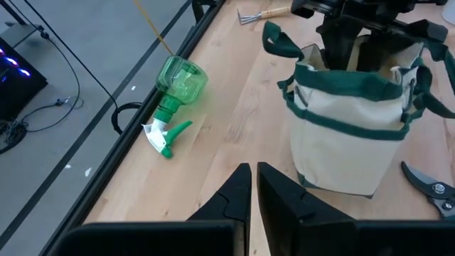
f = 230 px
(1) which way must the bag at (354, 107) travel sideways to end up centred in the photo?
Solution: Left
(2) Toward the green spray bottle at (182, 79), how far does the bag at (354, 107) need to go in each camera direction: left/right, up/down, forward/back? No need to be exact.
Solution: Left 185 mm, up 72 mm, forward 222 mm
